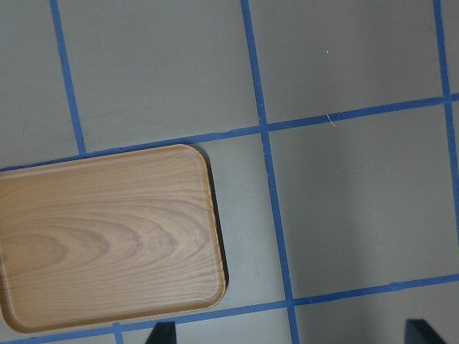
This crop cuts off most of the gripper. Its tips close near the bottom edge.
Q: Tell me the sideways offset of the brown wooden tray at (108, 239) relative to the end effector.
A: For the brown wooden tray: 8.6 inches to the left.
Q: how far ahead of the gripper tips is the brown wooden tray along its axis
A: About 13.5 inches, forward only.
